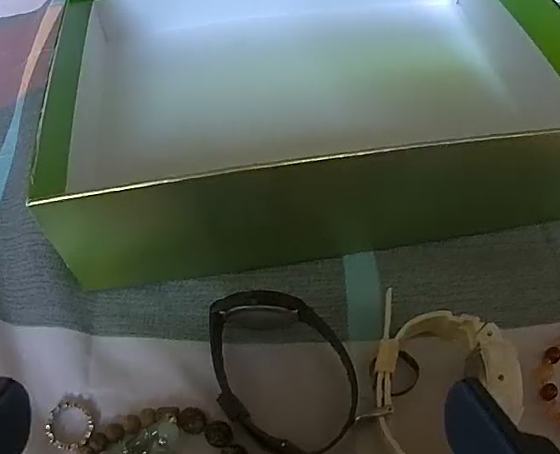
* **front-most of the spot at pixel x=501, y=448, the spot at pixel x=387, y=303:** The spot at pixel x=501, y=448.
* **depth reading for the spot at pixel x=251, y=91:** 304 mm.
* **distance from camera to the spot at pixel x=169, y=287:** 232 mm.
* **the spot at pixel x=264, y=392 distance from lens:** 205 mm.
* **camera-to-spot at pixel x=57, y=115 distance:** 217 mm.
